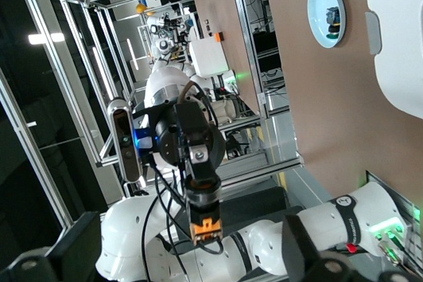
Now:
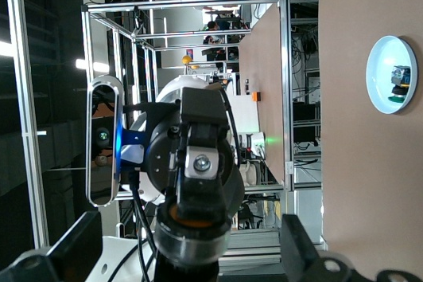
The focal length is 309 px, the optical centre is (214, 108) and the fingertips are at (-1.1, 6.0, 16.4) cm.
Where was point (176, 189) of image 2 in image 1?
[188, 170]
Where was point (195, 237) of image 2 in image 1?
[205, 192]
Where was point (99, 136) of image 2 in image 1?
[123, 140]
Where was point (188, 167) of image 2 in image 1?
[192, 158]
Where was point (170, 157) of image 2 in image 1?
[178, 149]
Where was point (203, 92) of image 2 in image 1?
[188, 107]
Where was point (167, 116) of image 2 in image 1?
[164, 114]
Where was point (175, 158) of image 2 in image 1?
[182, 151]
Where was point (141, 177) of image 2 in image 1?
[154, 156]
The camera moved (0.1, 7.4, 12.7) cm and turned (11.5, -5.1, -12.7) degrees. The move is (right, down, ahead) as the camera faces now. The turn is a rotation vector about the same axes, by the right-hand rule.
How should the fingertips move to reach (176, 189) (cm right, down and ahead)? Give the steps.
In image 1: (188, 170)
Lens distortion: small
Corrected for the turn = (188, 170) rotated by (-11.5, 5.1, 12.7) degrees = (194, 232)
Parallax in y = 232 - 189 = 43 px
Pixels from centre = 232 - 108 = 124 px
Depth = (focal length × move down - pixels from centre × move ahead) / parallax = (309 × 7.4 - 124 × 12.7) / 43 = (2286.6 - 1574.8) / 43 = 711.8 / 43 = 16.6 cm
Right of the camera = (x - centre x) × depth / focal length = (176 - 214) × 16.6 / 309 = -2.0 cm
Down from the camera = (y - centre y) × depth / focal length = (189 - 108) × 16.6 / 309 = 4.4 cm
From the fingertips = (right, down, depth) - fingertips = (-2.0, 4.4, 16.6) - (-1.1, 6.0, 16.4) = (-0.9, -1.6, 0.2) cm
Would the fingertips close on that exact spot? maybe
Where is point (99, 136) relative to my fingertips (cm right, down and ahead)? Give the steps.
In image 1: (123, 140)
Lens distortion: small
Corrected for the turn = (123, 140) rotated by (-11.5, 5.1, 12.7) degrees = (138, 184)
Parallax in y = 184 - 136 = 48 px
Pixels from centre = 184 - 108 = 76 px
Depth = (focal length × move down - pixels from centre × move ahead) / parallax = (309 × 7.4 - 76 × 12.7) / 48 = (2286.6 - 965.2) / 48 = 1321.4 / 48 = 27.5 cm
Right of the camera = (x - centre x) × depth / focal length = (99 - 214) × 27.5 / 309 = -10.2 cm
Down from the camera = (y - centre y) × depth / focal length = (136 - 108) × 27.5 / 309 = 2.5 cm
From the fingertips = (right, down, depth) - fingertips = (-10.2, 2.5, 27.5) - (-1.1, 6.0, 16.4) = (-9.1, -3.5, 11.1) cm
Would the fingertips close on that exact spot? no
